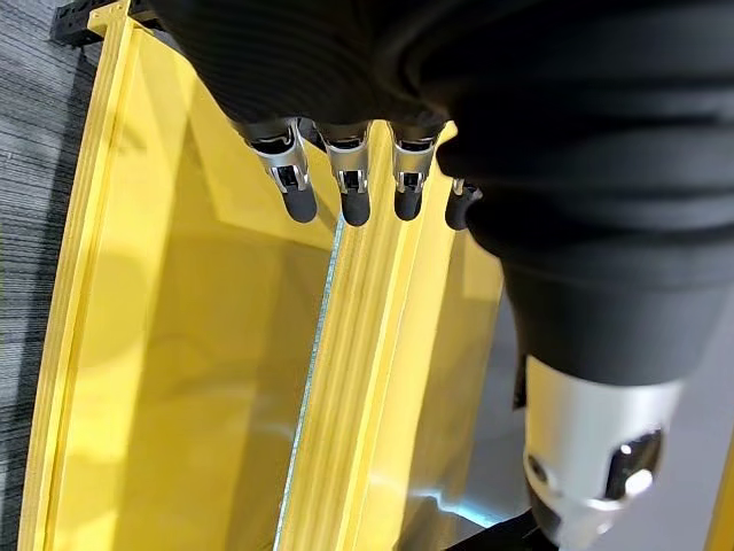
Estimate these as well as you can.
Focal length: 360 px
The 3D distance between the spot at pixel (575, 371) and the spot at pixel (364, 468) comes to fifteen centimetres.
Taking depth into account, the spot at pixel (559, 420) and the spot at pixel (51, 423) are thirty-eight centimetres apart.
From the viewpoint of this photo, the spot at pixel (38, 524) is twenty-nine centimetres away.
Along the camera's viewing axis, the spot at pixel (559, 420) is six centimetres out.
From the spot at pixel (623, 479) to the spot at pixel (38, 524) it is forty-one centimetres.
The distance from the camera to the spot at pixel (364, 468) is eighteen centimetres.
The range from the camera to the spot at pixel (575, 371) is six centimetres.
